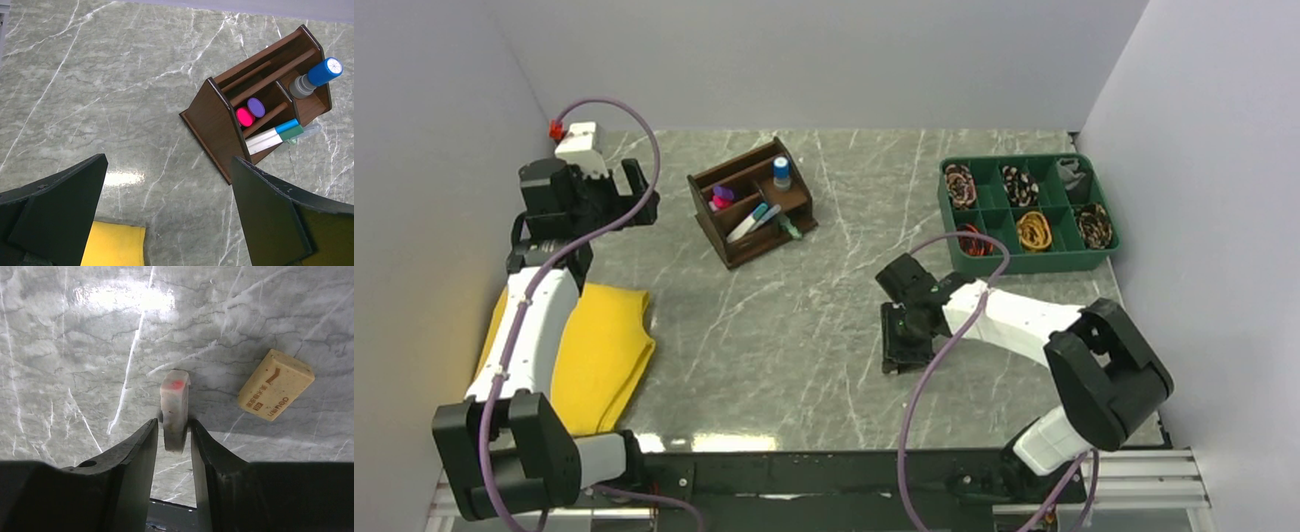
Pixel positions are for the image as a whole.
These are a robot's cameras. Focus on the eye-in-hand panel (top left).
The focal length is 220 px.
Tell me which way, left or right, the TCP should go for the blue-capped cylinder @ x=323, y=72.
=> Right
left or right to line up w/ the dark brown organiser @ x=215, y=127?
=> Right
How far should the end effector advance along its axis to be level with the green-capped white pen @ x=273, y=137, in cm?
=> 11.5 cm
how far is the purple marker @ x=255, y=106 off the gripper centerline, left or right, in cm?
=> 9.9 cm right
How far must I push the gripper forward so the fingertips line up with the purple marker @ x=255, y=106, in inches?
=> 4.4 in
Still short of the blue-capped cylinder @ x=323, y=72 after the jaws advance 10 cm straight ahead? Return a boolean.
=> True
